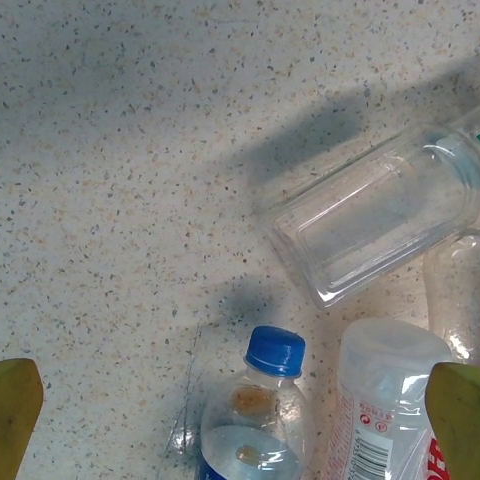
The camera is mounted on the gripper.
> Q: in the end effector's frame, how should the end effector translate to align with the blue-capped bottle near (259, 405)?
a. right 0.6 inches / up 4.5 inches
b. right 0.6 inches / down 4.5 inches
b
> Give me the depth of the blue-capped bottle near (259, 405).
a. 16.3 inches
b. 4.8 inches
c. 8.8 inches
c
